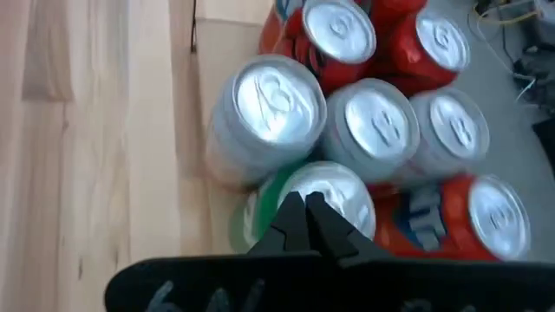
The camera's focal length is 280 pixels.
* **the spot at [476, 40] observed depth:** 2103 mm
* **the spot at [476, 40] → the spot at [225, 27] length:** 2490 mm
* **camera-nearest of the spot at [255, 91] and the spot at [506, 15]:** the spot at [255, 91]
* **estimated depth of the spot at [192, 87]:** 315 mm
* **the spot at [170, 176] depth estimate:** 277 mm
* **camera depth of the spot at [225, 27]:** 300 mm
